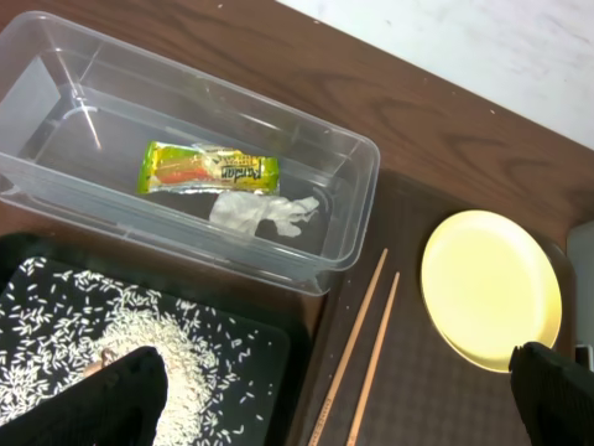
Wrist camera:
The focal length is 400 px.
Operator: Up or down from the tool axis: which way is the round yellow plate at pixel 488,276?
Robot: down
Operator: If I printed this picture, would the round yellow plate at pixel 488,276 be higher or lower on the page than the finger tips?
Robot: higher
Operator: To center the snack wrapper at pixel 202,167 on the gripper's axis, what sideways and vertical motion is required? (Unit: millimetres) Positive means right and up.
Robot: -136, -57
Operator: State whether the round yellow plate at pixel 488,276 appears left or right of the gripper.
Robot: right
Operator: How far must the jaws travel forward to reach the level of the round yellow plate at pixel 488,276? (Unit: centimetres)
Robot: 33.3
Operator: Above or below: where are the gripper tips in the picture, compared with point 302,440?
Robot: above
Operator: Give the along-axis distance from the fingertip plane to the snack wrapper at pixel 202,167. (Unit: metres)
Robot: 0.321
